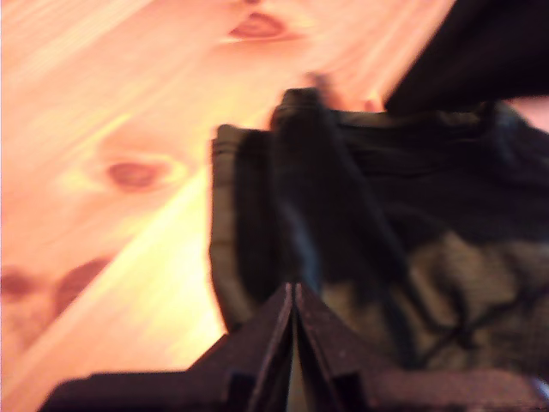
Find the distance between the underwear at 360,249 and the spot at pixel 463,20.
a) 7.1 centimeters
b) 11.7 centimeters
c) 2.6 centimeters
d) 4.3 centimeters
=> b
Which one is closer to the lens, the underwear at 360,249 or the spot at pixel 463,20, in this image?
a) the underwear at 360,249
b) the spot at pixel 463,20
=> b
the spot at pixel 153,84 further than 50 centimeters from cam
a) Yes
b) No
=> b
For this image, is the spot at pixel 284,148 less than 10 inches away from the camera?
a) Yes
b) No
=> a
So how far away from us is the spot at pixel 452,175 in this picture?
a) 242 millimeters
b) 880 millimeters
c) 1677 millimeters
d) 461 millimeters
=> a
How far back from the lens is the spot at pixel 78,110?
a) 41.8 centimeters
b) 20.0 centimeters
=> b
